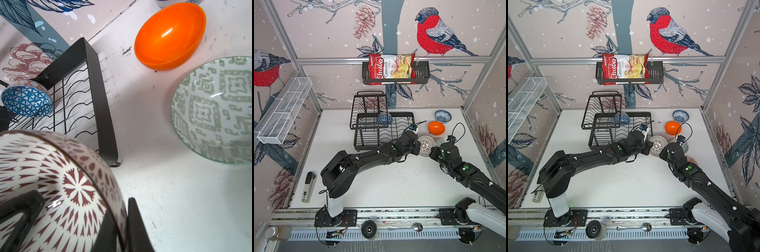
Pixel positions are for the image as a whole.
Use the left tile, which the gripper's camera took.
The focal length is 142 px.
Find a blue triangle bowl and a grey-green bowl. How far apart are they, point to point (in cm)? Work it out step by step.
Blue triangle bowl: at (27, 103), depth ≈ 40.2 cm
Grey-green bowl: at (238, 108), depth ≈ 18.8 cm
Gap in the image plane ≈ 42.7 cm
Depth gap = 40.2 - 18.8 = 21.4 cm
Distance = √(gap in the image plane² + depth gap²) = √(42.7² + 21.4²) = 47.8 cm
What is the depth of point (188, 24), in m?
0.233
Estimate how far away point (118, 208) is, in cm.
6.9
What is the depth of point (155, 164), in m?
0.230
